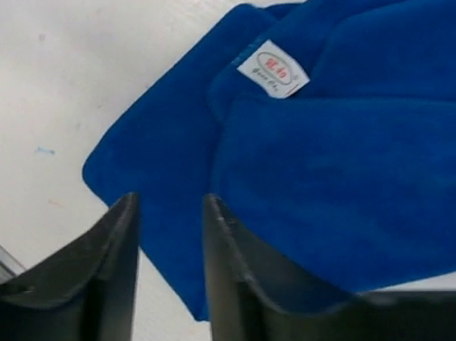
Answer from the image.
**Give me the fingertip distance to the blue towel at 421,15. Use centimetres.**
16.7

